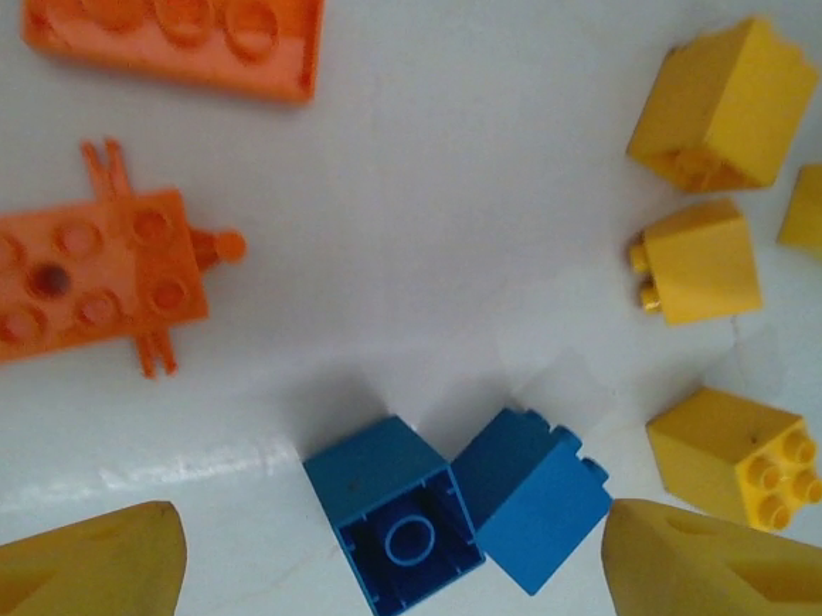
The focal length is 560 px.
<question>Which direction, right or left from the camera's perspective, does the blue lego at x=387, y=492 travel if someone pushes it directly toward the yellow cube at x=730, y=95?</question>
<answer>Right</answer>
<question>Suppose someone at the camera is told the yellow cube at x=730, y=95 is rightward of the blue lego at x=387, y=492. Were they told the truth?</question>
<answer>Yes</answer>
